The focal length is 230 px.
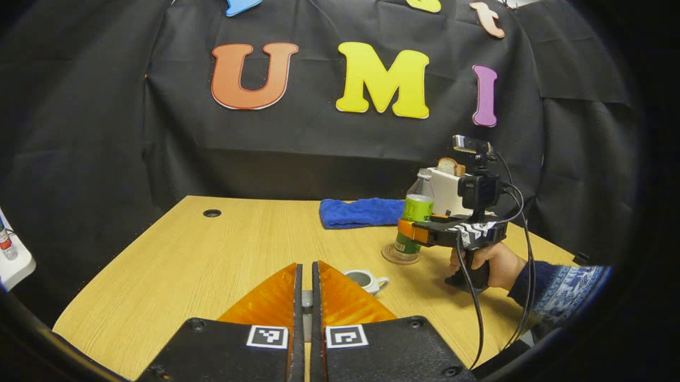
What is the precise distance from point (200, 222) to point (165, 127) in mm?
465

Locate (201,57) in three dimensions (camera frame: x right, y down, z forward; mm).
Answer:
(-484, -548, 574)

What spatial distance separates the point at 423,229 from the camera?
13.23 inches

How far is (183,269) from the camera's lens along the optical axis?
0.309m

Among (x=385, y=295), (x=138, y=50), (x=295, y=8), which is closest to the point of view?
(x=385, y=295)

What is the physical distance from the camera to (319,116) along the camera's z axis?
0.703 meters

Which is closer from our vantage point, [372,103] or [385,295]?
[385,295]

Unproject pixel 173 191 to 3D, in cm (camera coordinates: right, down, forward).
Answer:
(-61.0, 1.4, 68.2)

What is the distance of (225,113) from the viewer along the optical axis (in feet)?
2.118

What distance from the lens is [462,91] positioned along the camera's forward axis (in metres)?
0.733

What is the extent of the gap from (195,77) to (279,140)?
1.379 feet

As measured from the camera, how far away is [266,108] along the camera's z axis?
66.9cm

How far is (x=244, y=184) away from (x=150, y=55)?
71.4 centimetres

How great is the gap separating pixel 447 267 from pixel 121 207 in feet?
3.145

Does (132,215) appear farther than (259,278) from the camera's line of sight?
Yes

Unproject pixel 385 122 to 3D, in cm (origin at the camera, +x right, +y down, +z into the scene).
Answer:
(16.1, -26.1, 73.7)

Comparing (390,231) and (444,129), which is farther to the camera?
(444,129)

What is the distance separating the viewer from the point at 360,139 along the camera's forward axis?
2.416 ft

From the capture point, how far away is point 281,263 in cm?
40.1

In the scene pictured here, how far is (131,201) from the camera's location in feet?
1.774

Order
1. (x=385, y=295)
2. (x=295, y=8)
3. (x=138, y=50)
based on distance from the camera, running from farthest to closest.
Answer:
1. (x=295, y=8)
2. (x=138, y=50)
3. (x=385, y=295)

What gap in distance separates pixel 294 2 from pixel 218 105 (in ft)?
1.892

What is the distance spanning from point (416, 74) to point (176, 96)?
880 millimetres
